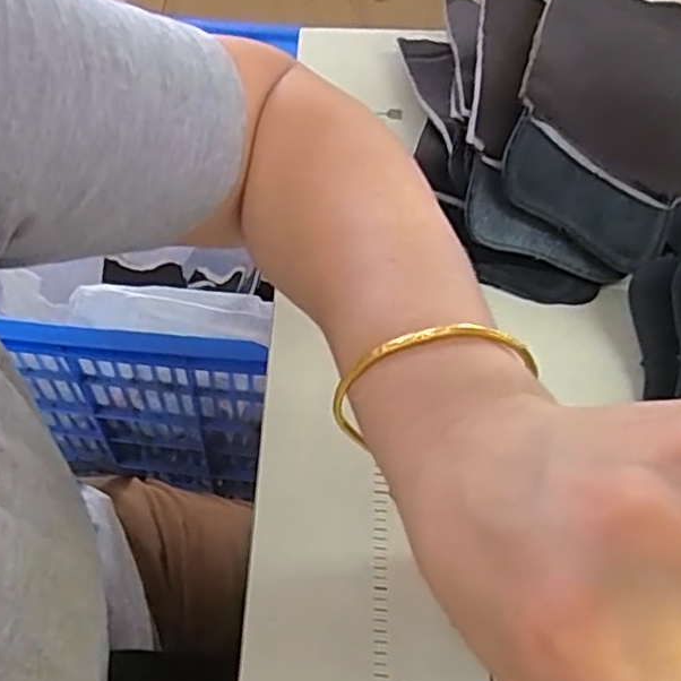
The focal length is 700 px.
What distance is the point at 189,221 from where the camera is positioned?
294 mm

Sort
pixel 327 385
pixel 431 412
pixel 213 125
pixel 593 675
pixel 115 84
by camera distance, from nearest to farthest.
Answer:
1. pixel 593 675
2. pixel 431 412
3. pixel 115 84
4. pixel 213 125
5. pixel 327 385

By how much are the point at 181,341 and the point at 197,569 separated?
21.3cm

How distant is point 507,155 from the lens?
16.12 inches

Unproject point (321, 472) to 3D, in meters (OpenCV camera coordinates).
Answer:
(-0.010, 0.068, 0.355)

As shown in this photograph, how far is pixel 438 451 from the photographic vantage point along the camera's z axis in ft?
0.599

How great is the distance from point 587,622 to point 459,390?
83mm

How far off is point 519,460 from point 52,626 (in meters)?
0.150

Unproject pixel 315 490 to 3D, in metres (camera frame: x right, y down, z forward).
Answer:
(-0.014, 0.077, 0.352)

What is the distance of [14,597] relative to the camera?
0.196 meters

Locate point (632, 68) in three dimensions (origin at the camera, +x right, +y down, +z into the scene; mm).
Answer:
(174, -161, 461)

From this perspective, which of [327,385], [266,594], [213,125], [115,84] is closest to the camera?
[115,84]

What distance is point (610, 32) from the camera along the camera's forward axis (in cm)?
47.3

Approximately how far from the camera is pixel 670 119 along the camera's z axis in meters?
0.455

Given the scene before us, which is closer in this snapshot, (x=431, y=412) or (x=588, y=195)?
(x=431, y=412)

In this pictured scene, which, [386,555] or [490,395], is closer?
[490,395]

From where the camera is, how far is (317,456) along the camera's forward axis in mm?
359

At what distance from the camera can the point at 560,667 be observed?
0.401ft

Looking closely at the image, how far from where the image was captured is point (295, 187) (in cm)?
27.8

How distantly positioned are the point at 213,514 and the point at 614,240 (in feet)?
1.053

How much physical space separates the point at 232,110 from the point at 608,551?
0.221 meters

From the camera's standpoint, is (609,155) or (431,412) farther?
(609,155)

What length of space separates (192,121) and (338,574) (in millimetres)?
212
